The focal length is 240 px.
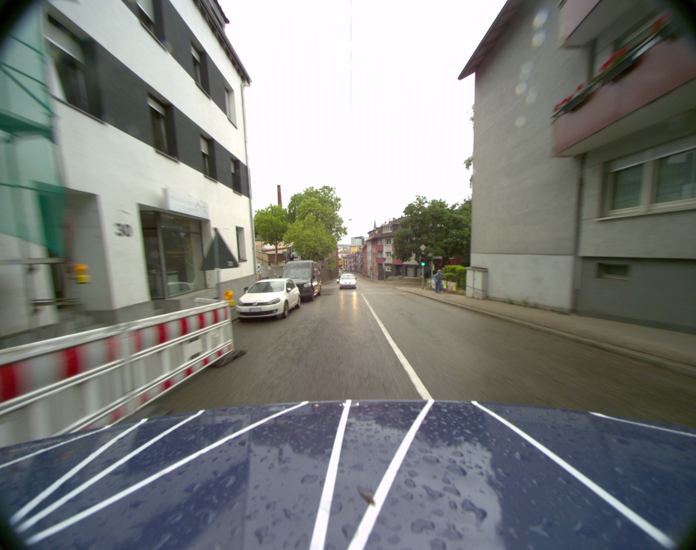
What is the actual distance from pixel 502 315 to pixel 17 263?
11346mm

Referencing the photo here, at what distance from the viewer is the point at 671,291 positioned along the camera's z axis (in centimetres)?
496

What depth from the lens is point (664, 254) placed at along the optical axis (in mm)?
4986

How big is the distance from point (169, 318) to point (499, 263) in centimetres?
1252

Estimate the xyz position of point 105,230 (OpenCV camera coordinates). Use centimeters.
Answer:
(-545, -105, 548)

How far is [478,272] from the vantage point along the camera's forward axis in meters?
11.8

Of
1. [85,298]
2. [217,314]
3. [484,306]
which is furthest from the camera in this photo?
[484,306]

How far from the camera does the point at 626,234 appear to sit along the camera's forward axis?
18.6 feet

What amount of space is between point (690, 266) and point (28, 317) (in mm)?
11656

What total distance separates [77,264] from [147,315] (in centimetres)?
178

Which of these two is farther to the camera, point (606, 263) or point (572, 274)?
point (572, 274)

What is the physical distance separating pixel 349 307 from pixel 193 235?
7.21 meters

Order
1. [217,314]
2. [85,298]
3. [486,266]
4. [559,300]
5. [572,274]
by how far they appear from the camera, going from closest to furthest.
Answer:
[217,314] < [85,298] < [572,274] < [559,300] < [486,266]

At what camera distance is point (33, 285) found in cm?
419

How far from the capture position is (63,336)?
498 centimetres

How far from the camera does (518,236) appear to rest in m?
9.21

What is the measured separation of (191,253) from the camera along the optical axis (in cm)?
954

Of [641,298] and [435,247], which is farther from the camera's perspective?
[435,247]

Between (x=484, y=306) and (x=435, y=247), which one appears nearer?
(x=484, y=306)

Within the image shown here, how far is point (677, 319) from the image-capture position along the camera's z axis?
4899 mm

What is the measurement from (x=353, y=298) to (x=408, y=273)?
1304 inches

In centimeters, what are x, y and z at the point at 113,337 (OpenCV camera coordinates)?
(-533, 134, 552)

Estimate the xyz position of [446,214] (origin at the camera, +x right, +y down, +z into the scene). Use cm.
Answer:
(1275, -826, 3212)
